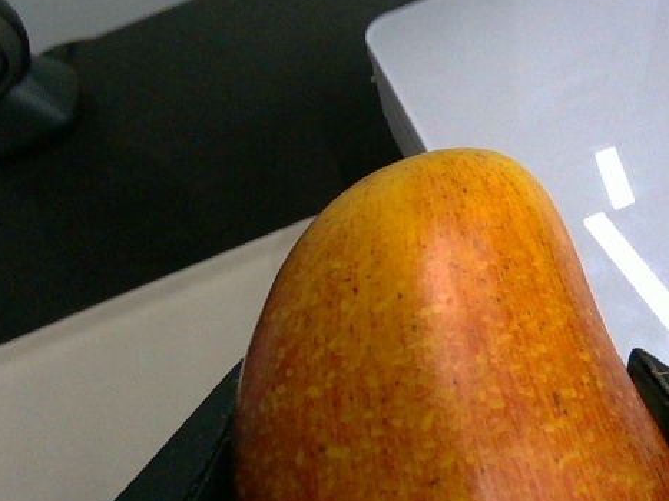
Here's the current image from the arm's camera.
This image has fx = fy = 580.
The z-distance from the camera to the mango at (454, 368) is 66 mm.
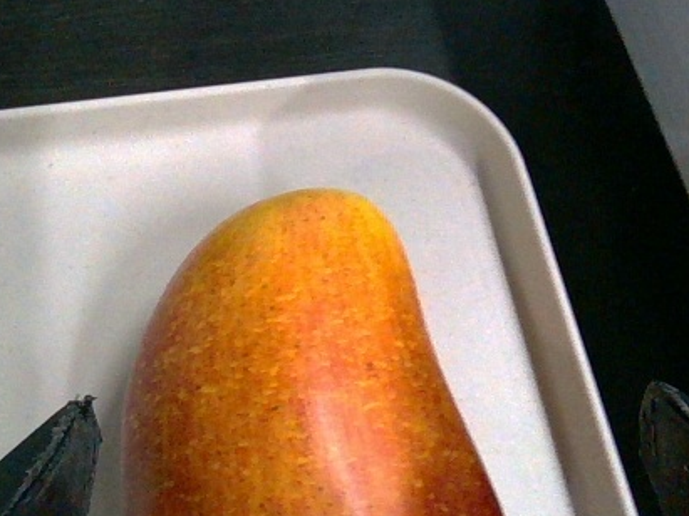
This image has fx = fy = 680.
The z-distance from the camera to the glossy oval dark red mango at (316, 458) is 99 mm.
